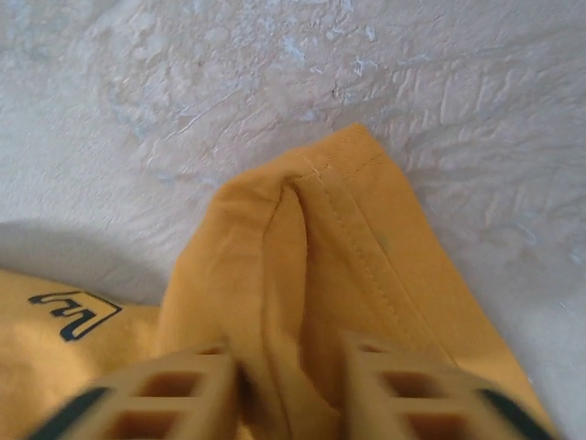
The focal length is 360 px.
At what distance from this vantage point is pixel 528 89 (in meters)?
0.093

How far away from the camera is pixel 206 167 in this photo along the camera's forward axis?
11.9cm

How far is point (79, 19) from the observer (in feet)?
0.399

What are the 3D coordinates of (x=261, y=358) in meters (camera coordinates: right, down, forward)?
(-0.006, 0.031, 0.078)

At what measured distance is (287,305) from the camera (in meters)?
0.085

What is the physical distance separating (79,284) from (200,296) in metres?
0.083

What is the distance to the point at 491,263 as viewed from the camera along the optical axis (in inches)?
4.01

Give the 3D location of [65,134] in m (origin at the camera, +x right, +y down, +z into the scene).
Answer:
(-0.082, -0.030, 0.131)

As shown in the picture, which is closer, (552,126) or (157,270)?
(552,126)

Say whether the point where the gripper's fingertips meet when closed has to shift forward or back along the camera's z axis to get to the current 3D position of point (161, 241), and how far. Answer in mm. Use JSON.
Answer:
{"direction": "forward", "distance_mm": 34}

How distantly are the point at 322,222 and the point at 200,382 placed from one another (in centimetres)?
4.9

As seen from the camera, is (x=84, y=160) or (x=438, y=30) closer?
(x=438, y=30)

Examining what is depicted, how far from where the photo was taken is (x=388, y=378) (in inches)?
2.78

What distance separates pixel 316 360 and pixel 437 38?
9.1cm

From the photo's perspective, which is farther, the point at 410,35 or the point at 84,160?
the point at 84,160

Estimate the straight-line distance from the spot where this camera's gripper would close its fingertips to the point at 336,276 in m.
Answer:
0.022

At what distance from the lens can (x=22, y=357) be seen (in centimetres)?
11.3

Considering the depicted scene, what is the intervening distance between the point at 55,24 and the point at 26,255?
88 mm

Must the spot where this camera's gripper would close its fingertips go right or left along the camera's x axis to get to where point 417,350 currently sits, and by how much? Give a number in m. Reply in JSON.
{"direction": "right", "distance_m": 0.033}

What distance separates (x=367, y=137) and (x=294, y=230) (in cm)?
3.5

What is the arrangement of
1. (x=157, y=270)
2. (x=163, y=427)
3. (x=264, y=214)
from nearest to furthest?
(x=163, y=427)
(x=264, y=214)
(x=157, y=270)

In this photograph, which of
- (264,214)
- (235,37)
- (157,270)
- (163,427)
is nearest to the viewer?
(163,427)

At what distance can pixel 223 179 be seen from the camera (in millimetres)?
118

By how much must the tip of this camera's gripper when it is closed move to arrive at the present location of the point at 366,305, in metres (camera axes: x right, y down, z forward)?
(0.020, -0.010, 0.004)

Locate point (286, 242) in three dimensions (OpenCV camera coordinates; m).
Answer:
(-0.001, 0.006, 0.090)

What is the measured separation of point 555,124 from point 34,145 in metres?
0.171

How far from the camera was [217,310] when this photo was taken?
0.083 m
